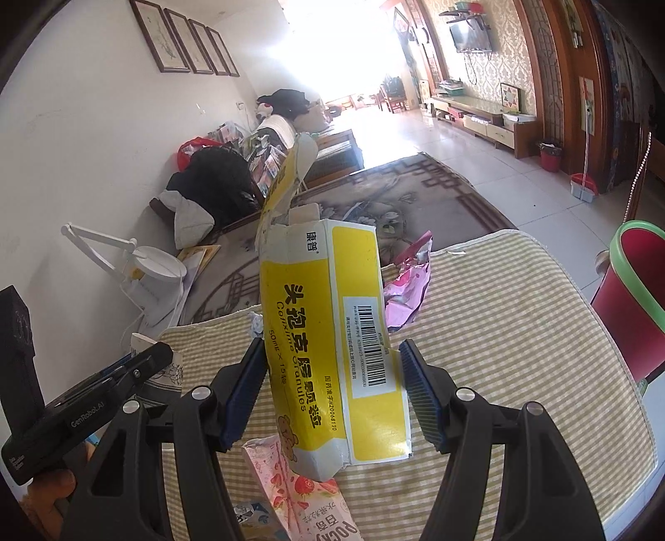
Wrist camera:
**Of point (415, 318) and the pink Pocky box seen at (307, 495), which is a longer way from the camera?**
point (415, 318)

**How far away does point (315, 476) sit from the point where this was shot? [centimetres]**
8.4

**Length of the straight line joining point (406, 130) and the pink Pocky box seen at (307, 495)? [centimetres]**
385.0

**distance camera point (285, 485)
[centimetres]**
18.5

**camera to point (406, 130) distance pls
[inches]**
120.3

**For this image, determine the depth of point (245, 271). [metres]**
0.527

